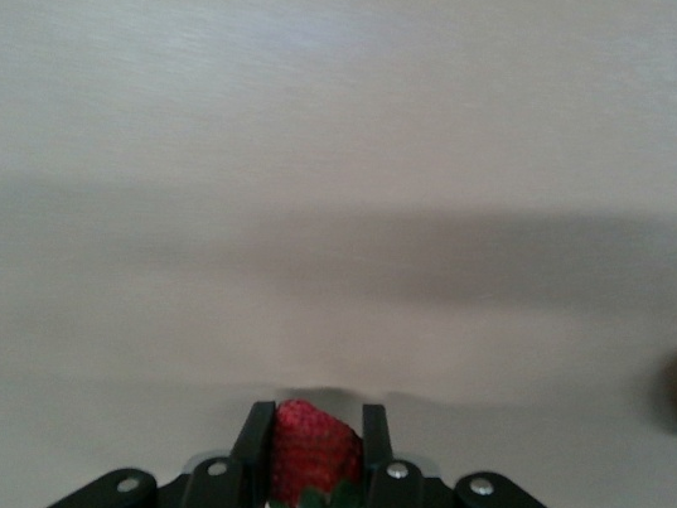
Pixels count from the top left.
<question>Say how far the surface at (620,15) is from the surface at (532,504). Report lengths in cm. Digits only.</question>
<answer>13.1</answer>
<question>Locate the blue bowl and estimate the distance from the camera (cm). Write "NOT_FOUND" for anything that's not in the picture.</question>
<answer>NOT_FOUND</answer>
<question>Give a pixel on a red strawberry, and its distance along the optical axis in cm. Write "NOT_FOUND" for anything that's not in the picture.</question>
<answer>(312,455), 13.4 centimetres</answer>
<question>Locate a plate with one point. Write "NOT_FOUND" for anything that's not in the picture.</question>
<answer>NOT_FOUND</answer>
